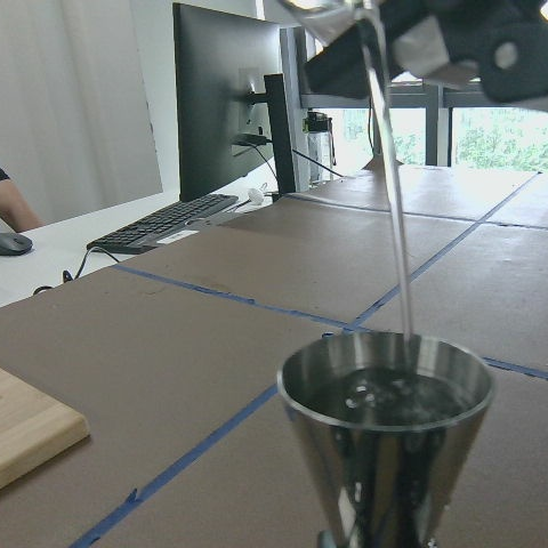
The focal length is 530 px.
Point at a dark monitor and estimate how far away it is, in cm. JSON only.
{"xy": [227, 51], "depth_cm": 99.5}
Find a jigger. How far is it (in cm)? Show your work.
Location: (385, 470)
Endpoints: (299, 440), (473, 440)
Size in pixels = 473 - 299 = 174 px
Real size ≈ 6.0 cm
Depth = focal length × real size / size in pixels = 530 × 6.0 / 174 = 18.3 cm
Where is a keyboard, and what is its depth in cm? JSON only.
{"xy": [136, 239], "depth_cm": 114.3}
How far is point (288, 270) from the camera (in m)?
0.703
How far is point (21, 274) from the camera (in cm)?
102.7
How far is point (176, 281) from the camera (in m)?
0.684
